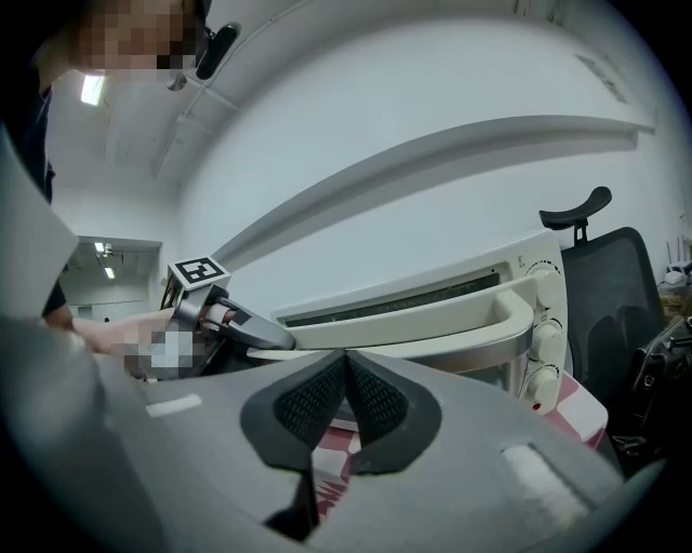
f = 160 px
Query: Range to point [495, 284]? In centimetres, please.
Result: 13.6
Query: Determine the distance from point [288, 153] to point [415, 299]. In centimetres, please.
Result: 93.4
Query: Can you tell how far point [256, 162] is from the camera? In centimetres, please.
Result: 81.1
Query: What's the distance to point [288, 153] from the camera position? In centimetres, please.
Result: 71.5
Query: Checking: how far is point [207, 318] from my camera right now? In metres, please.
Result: 0.142
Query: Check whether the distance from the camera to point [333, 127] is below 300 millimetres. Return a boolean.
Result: False
